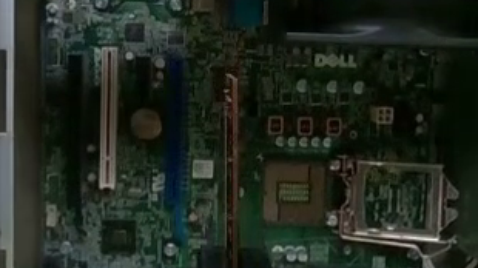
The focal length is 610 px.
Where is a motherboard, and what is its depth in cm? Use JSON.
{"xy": [199, 131], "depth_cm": 38.4}
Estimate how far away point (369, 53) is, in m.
0.382
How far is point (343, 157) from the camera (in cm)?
38.1
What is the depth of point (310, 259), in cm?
39.3
